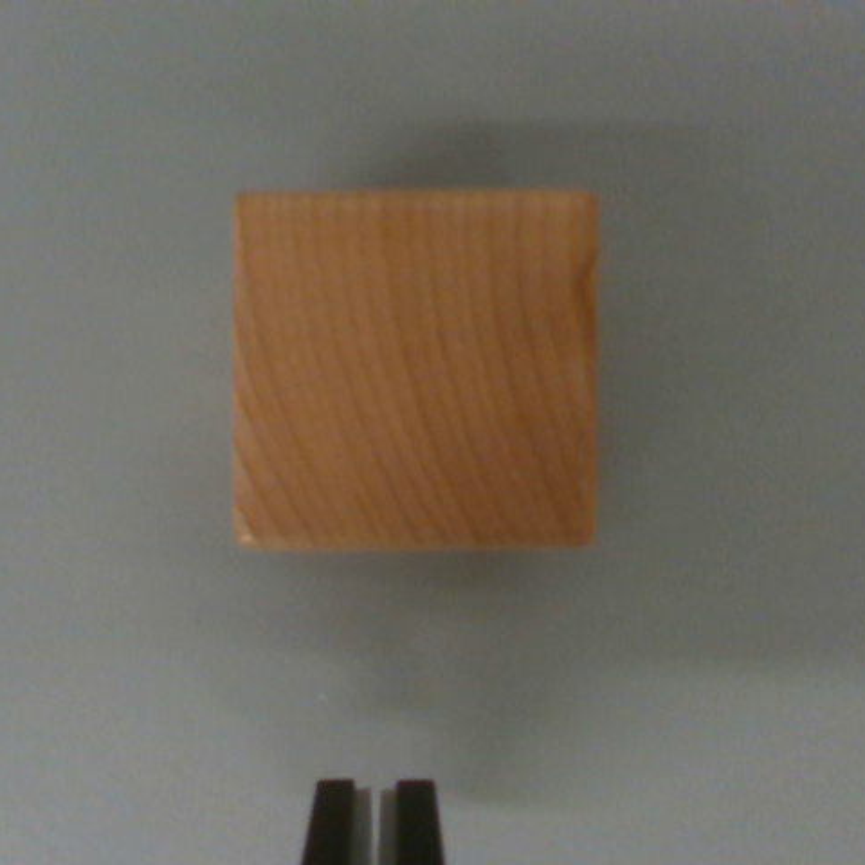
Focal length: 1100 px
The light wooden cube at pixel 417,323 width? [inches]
Approximately 1.7 inches
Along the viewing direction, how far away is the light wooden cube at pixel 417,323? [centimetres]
Approximately 13.3 centimetres
